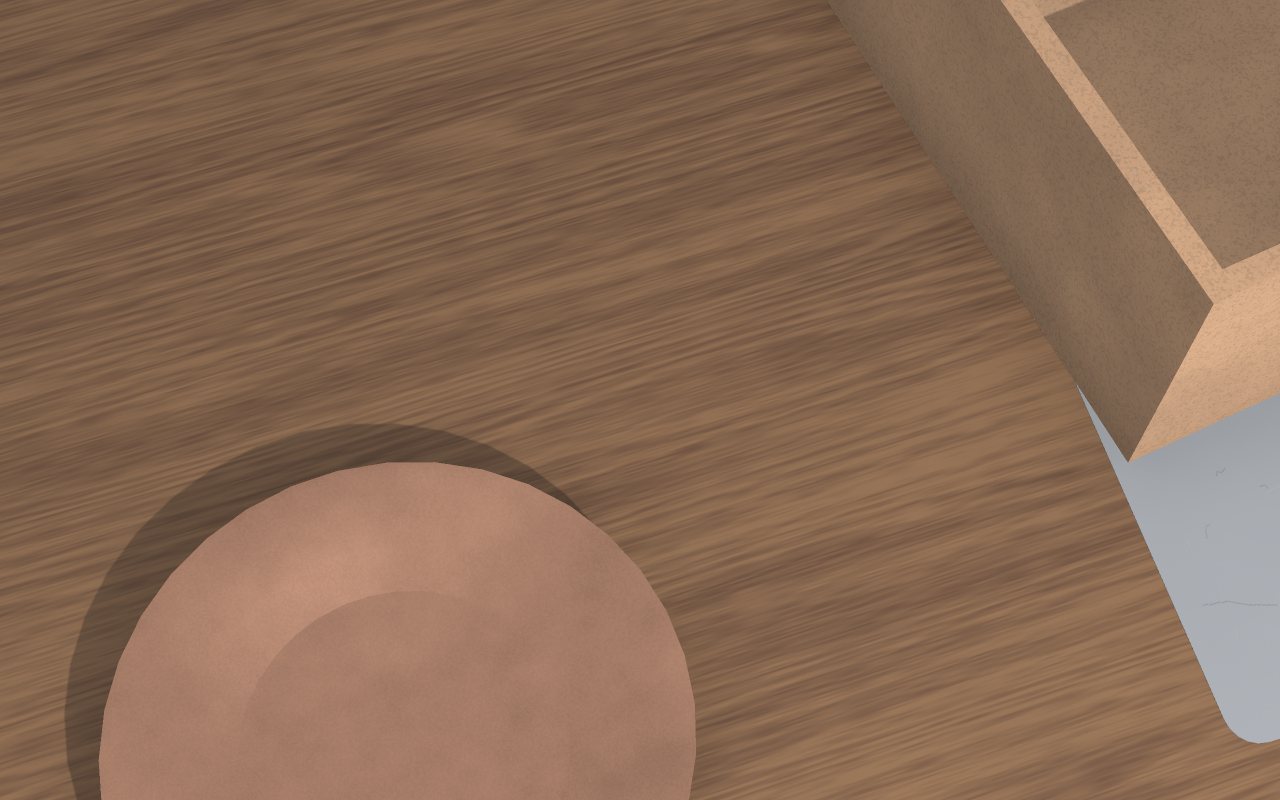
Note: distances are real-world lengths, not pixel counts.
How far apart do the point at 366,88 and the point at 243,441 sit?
16.4 centimetres

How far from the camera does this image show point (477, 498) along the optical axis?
70.6 cm

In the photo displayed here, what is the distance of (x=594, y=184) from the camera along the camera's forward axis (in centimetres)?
78.7

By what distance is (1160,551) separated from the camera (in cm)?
71.7

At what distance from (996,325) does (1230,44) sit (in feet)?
0.557

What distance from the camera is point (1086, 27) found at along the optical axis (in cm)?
81.9

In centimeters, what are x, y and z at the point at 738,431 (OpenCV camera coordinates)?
(3.7, 1.2, 73.8)

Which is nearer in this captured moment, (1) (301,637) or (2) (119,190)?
(1) (301,637)

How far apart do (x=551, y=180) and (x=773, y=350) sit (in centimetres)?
11.6

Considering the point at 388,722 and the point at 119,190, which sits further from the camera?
the point at 119,190

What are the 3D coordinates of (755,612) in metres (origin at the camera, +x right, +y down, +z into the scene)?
(0.041, 0.076, 0.705)

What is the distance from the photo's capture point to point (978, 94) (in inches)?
28.59

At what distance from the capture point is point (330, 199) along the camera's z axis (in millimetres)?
783

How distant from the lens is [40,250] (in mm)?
772

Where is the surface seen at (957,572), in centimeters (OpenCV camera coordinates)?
(11.5, 6.2, 71.3)

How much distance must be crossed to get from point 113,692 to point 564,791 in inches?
6.18

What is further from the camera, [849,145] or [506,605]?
[849,145]

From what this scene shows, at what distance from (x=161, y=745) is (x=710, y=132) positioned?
0.323 metres

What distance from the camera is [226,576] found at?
27.29 inches

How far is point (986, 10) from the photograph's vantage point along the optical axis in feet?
2.272

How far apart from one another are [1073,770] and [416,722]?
228mm
